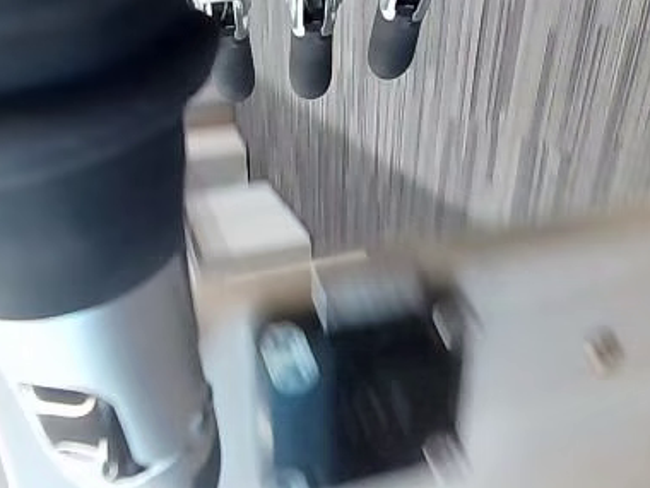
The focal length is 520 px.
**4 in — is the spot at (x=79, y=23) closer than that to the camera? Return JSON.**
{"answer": true}

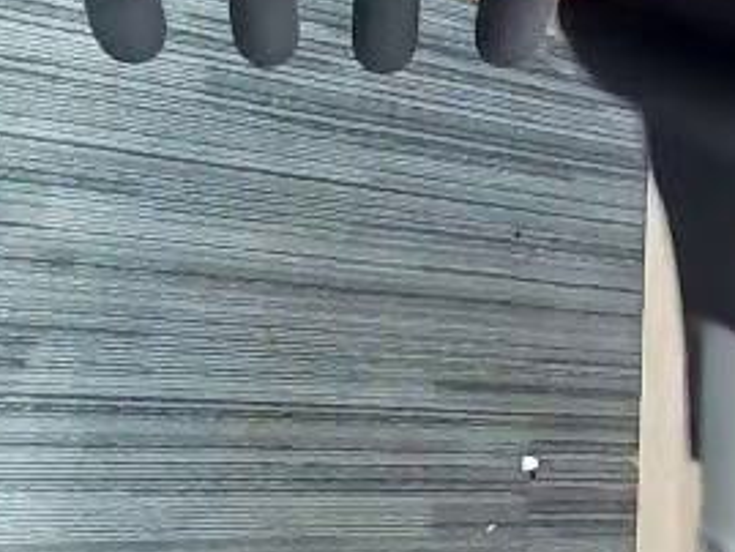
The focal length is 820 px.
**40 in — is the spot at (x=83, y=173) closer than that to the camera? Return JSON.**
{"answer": true}

